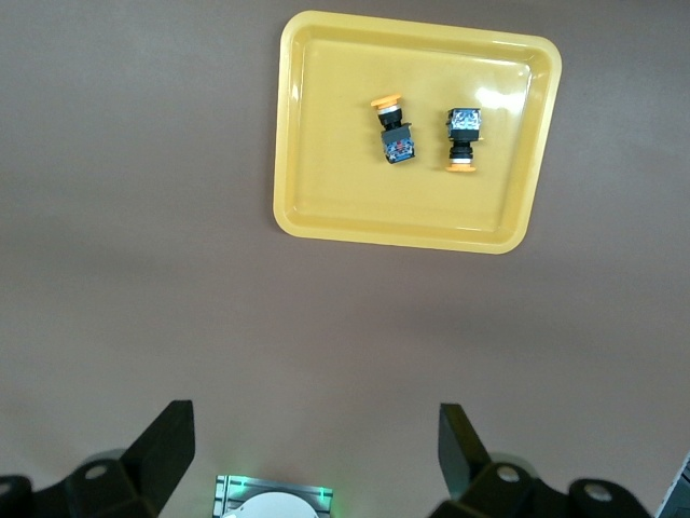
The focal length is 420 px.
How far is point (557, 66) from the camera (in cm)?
49.3
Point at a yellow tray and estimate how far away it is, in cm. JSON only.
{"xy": [339, 191], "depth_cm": 55.7}
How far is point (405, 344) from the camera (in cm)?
62.4
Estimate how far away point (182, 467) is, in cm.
14.1
